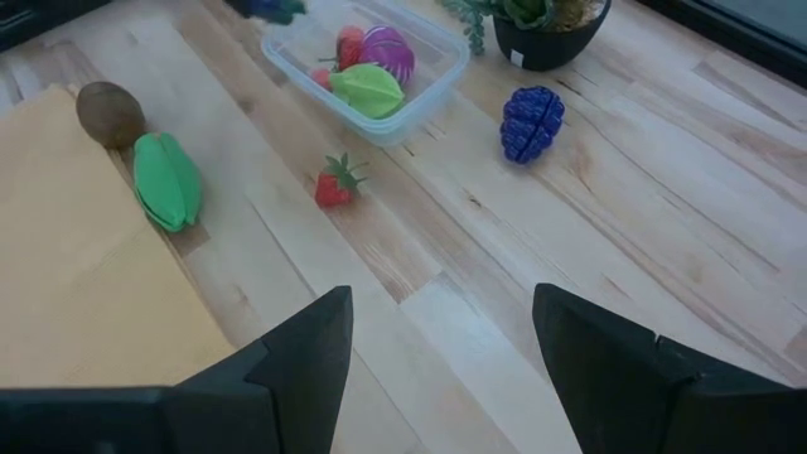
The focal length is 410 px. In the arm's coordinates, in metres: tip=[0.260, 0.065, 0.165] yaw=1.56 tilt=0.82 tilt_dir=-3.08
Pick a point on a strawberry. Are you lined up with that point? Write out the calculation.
Strawberry: at (337, 183)
Going straight down, the gripper lands at: (441, 378)
Offset right in the picture ≈ -0.078 m
Offset up in the picture ≈ 0.144 m
Picture right, in the arm's axes = (cos(yaw), sin(yaw)) = (cos(1.56), sin(1.56)) = (0.011, 1.000)
Picture up, in the arm's axes = (-sin(yaw), cos(yaw)) = (-1.000, 0.011)
Move = offset right * picture right + offset up * picture up = -0.078 * (0.011, 1.000) + 0.144 * (-1.000, 0.011) = (-0.145, -0.076) m
Target = tip + move = (0.260, 0.065) + (-0.145, -0.076) = (0.115, -0.011) m
Distance to move = sqrt((-0.145)^2 + (-0.076)^2) = 0.164 m
Lined up (within 0.02 m)? 0.164 >= 0.02, so no
